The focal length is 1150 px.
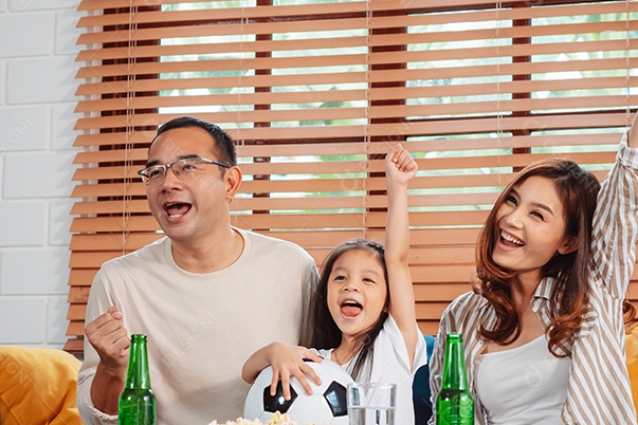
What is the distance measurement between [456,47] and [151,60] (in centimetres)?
86

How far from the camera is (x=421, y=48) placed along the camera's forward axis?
3.16 m

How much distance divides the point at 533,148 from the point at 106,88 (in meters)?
1.20

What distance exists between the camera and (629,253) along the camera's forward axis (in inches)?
82.8

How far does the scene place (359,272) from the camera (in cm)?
214

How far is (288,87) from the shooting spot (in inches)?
127

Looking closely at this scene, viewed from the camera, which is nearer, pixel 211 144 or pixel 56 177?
pixel 211 144

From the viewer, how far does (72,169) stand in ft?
10.6

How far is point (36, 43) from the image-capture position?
3.31 meters

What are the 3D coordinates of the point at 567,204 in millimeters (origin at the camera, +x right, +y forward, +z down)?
(471, 2194, -15)

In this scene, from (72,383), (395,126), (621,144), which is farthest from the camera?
(395,126)

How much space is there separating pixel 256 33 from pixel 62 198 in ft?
2.35

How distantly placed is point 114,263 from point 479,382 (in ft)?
2.56

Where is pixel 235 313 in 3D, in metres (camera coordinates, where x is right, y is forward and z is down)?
(-0.17, 2.27, 0.20)

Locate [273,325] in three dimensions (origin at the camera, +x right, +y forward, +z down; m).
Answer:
(-0.09, 2.28, 0.22)

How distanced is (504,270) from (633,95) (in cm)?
99

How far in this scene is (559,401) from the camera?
6.94 feet

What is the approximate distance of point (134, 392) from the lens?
1655mm

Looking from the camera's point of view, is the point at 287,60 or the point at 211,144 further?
the point at 287,60

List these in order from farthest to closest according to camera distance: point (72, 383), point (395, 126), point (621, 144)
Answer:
point (395, 126) > point (72, 383) > point (621, 144)

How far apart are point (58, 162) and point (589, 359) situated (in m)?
1.75

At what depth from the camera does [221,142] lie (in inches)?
93.6

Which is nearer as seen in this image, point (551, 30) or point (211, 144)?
point (211, 144)
